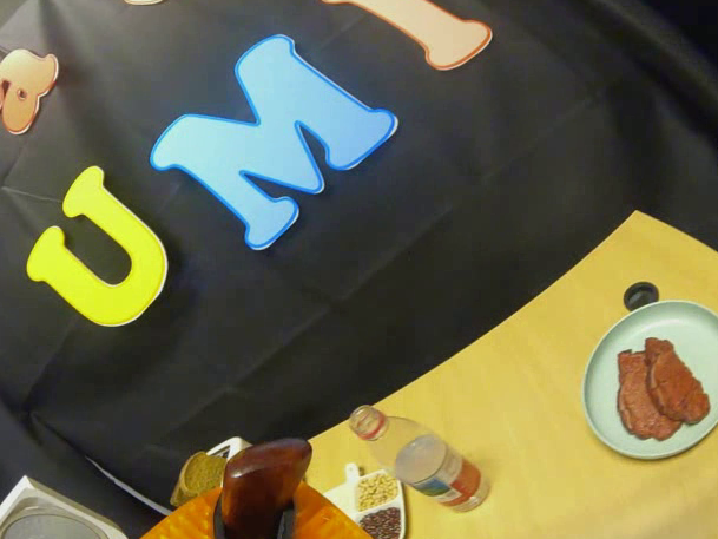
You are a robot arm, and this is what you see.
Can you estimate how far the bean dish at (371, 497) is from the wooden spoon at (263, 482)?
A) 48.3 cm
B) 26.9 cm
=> A) 48.3 cm
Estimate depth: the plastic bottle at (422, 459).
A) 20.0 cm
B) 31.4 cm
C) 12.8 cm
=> B) 31.4 cm
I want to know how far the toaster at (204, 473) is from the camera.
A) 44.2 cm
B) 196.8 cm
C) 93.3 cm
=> A) 44.2 cm
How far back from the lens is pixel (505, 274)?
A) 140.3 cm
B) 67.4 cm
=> B) 67.4 cm
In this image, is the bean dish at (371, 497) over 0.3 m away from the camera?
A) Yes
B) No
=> A) Yes
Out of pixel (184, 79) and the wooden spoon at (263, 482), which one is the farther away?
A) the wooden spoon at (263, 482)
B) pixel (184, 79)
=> B) pixel (184, 79)
